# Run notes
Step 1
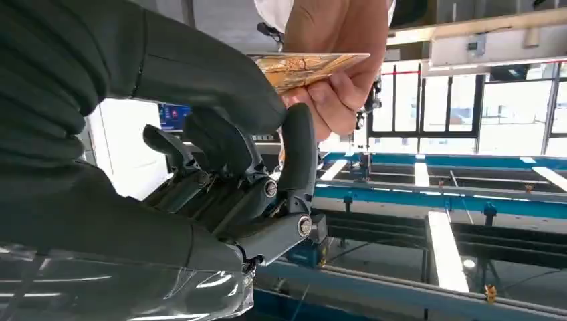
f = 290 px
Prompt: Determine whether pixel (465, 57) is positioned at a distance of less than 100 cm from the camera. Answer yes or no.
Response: No

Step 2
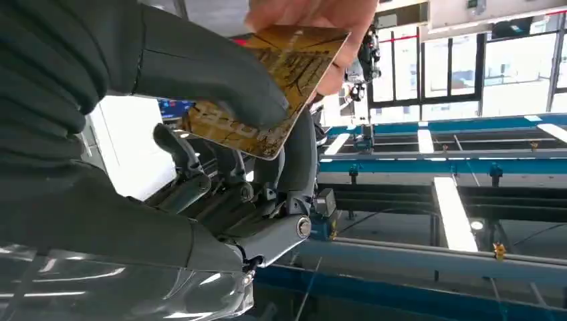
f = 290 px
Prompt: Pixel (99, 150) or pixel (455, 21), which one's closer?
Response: Pixel (455, 21)

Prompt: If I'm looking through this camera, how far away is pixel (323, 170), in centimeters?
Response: Approx. 491 cm

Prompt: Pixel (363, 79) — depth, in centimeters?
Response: Approx. 429 cm

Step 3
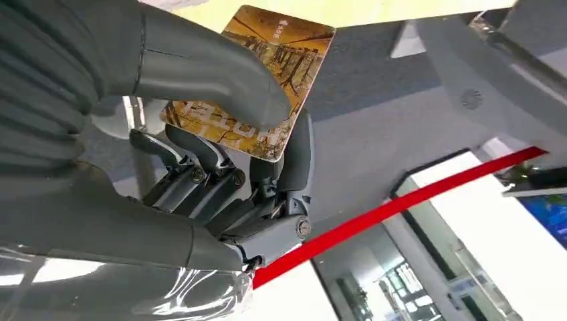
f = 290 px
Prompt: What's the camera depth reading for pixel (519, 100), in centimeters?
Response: Approx. 112 cm

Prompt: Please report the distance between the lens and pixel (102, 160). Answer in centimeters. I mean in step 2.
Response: Approx. 327 cm

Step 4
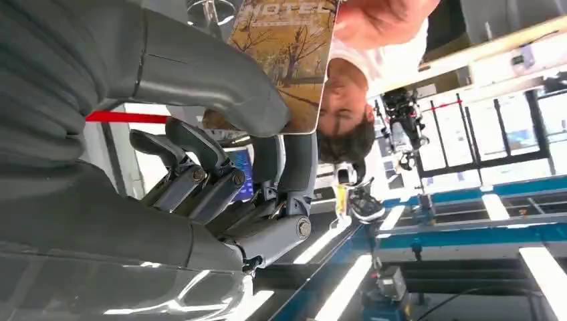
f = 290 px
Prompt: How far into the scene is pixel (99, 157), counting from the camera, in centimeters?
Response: Approx. 382 cm

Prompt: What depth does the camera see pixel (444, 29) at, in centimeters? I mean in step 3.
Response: Approx. 134 cm

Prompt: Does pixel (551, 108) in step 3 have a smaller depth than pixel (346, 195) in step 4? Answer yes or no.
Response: Yes

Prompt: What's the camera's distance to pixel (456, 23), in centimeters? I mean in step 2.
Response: Approx. 241 cm

